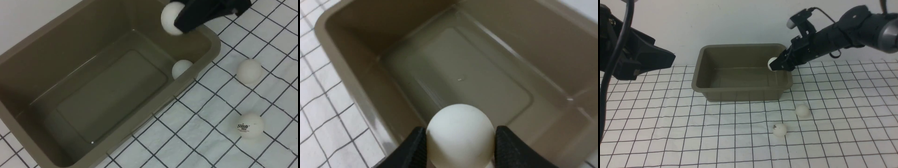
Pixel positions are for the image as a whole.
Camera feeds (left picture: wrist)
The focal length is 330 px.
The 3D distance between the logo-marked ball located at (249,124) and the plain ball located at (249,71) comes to 11 cm.
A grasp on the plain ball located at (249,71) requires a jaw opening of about 4 cm.
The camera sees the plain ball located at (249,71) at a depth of 54 cm.
